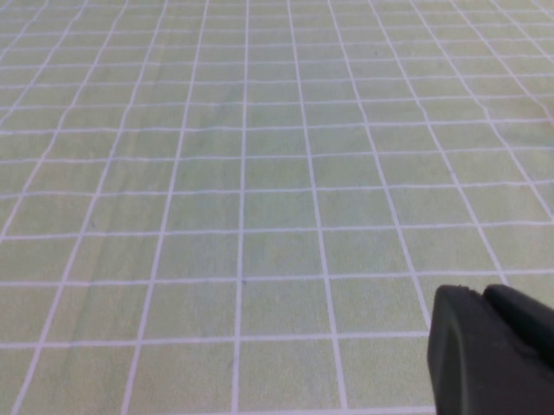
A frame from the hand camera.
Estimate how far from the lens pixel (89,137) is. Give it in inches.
The camera is 18 inches from pixel (89,137).
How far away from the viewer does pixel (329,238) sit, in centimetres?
Looks like 34 centimetres.
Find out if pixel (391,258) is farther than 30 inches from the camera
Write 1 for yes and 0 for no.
0
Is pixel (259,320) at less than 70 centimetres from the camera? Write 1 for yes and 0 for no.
1
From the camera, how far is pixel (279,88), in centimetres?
I'd say 50 centimetres.
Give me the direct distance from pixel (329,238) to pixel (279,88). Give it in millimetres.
Close to 213 millimetres.
